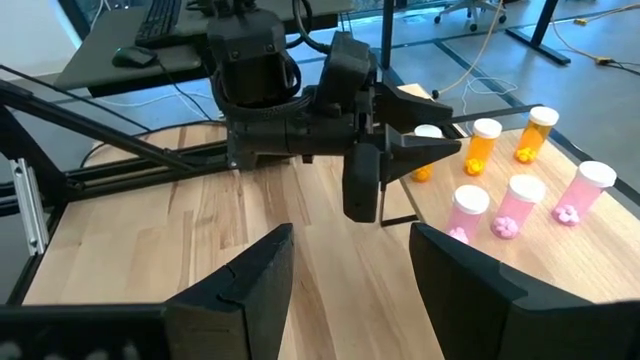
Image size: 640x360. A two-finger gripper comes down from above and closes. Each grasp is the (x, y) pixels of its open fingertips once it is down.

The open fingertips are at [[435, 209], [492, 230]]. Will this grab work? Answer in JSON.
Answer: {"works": true}

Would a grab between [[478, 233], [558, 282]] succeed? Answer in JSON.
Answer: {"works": false, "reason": "finger_hits_object"}

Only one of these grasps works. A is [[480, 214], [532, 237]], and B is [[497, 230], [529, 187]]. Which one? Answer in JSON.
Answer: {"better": "B", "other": "slips"}

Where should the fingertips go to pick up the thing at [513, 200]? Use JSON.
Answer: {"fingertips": [[488, 197], [544, 221]]}

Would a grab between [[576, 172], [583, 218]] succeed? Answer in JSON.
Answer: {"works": true}

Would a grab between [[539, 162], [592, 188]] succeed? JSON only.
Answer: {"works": false, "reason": "finger_hits_object"}

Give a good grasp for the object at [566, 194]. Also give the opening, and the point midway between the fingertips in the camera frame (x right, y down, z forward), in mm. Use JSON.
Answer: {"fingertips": [[553, 181], [612, 208]], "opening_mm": 49, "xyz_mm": [234, 14, 294]}

